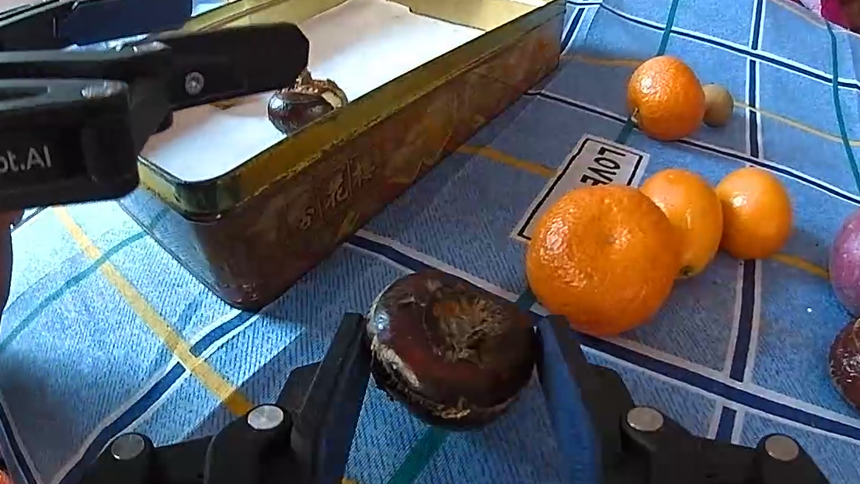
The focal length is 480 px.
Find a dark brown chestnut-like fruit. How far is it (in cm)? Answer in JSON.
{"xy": [451, 346], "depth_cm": 10.2}
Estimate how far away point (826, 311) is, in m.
0.144
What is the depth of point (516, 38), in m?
0.245
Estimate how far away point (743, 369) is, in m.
0.130
